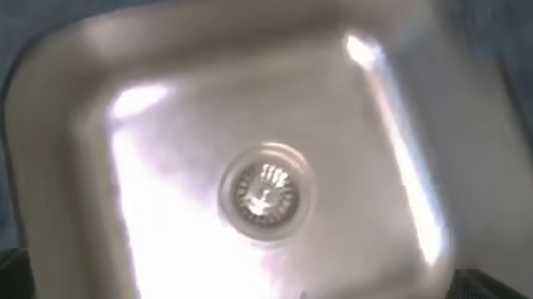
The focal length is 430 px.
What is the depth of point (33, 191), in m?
0.35
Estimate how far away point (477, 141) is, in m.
0.42
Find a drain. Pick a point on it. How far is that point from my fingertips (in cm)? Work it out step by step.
Where the fingertips would meet: at (240, 283), depth ≈ 9.7 cm
Drain: at (268, 179), depth ≈ 50.4 cm
Forward = object depth − fingertip depth = 50.4 − 9.7 = 40.7 cm
Right of the fingertips ≈ 3.5 cm
Down from the fingertips ≈ 2.1 cm
Distance = √(forward² + right² + down²) = √(40.7² + 3.5² + 2.1²) = 40.9 cm
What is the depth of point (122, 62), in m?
0.45
